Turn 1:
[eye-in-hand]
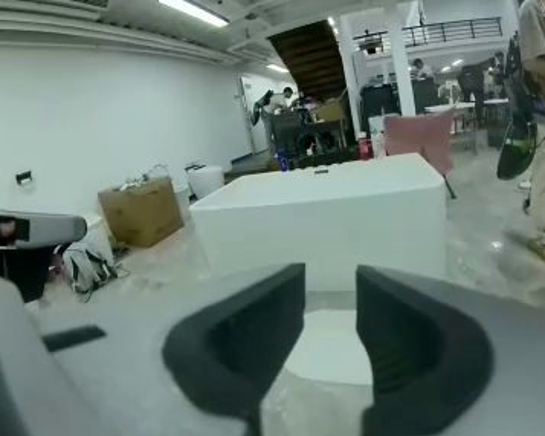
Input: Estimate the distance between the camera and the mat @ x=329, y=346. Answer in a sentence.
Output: Relative to the camera, the mat @ x=329, y=346 sits at a depth of 1.01 metres.
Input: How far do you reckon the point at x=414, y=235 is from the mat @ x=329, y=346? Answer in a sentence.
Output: The distance of the point at x=414, y=235 from the mat @ x=329, y=346 is about 0.64 metres.
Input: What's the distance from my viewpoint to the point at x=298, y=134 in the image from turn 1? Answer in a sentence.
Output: Along the camera's viewing axis, the point at x=298, y=134 in the image from turn 1 is 3.47 metres out.
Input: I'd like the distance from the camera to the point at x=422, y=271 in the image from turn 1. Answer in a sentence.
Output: The depth at the point at x=422, y=271 in the image from turn 1 is 1.06 metres.
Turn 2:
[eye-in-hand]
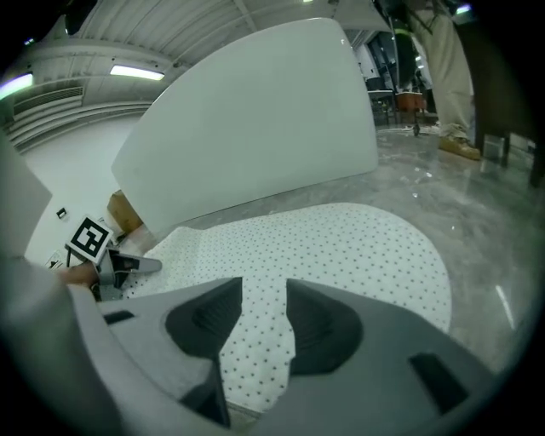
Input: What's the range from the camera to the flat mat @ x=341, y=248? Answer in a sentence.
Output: Seen from the camera, the flat mat @ x=341, y=248 lies at a depth of 0.20 metres.
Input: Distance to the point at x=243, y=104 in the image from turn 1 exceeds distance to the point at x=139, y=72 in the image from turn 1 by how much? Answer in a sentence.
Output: The distance from the camera to the point at x=243, y=104 in the image from turn 1 exceeds that to the point at x=139, y=72 in the image from turn 1 by 2.21 metres.
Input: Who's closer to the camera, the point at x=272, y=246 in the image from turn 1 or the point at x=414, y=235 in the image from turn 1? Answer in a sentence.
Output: Of the point at x=272, y=246 in the image from turn 1 and the point at x=414, y=235 in the image from turn 1, the lower depth value goes to the point at x=414, y=235 in the image from turn 1.
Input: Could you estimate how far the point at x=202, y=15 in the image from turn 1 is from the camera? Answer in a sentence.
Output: The camera's distance to the point at x=202, y=15 in the image from turn 1 comes out to 2.20 metres.
